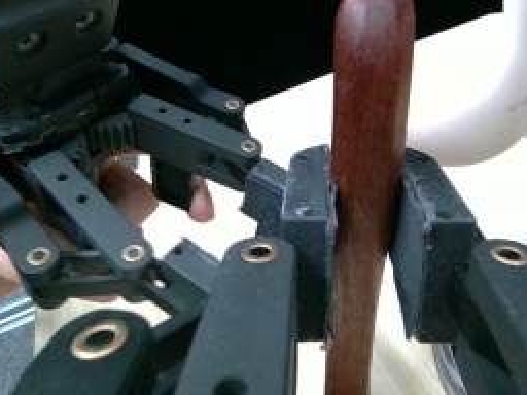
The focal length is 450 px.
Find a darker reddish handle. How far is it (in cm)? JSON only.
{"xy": [373, 36], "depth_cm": 7.3}
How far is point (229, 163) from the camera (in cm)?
16.6
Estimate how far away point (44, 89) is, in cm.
15.2
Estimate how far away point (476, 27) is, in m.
0.575
